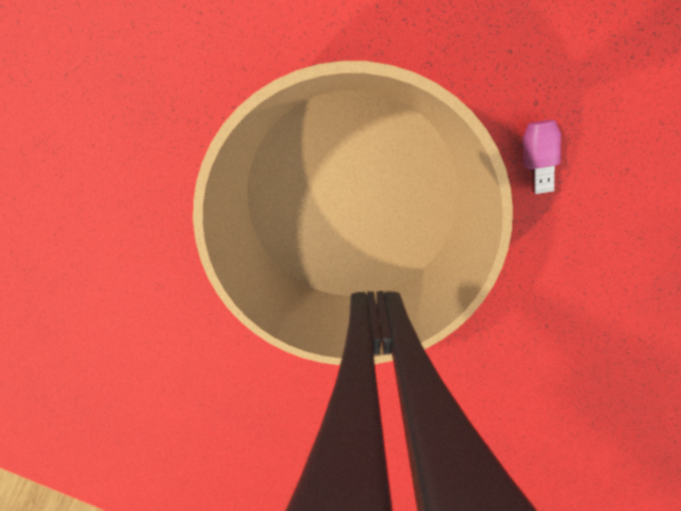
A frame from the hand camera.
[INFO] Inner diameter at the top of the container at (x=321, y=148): 112 mm
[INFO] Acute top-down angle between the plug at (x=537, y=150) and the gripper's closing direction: 81°
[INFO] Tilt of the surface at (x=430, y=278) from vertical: 9°
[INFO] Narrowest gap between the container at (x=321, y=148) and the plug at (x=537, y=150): 25 mm
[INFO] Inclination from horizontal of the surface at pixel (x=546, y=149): 1°
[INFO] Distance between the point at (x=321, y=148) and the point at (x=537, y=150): 95 mm
